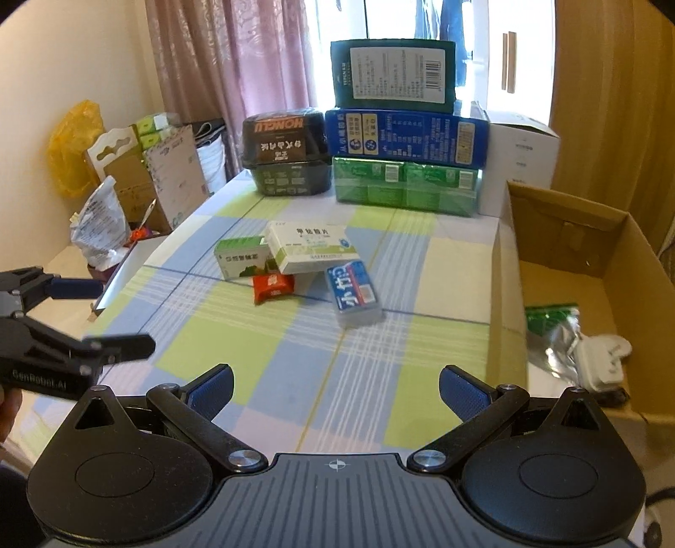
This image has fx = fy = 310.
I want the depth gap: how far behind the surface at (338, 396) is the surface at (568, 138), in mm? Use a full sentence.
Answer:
The difference in camera distance, the surface at (568, 138) minus the surface at (338, 396), is 186 millimeters.
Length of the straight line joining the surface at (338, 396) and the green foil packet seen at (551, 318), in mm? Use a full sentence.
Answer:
The Euclidean distance from the surface at (338, 396) to the green foil packet seen at (551, 318) measures 252 millimeters.
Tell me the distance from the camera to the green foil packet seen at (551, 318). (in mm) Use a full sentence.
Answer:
The scene depth at the green foil packet seen at (551, 318) is 297 millimeters.
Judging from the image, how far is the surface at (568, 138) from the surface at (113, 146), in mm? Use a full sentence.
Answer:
The actual distance between the surface at (568, 138) and the surface at (113, 146) is close to 1725 millimeters.
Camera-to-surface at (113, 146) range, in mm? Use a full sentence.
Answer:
From the viewpoint of this photo, the surface at (113, 146) is 1110 millimeters away.
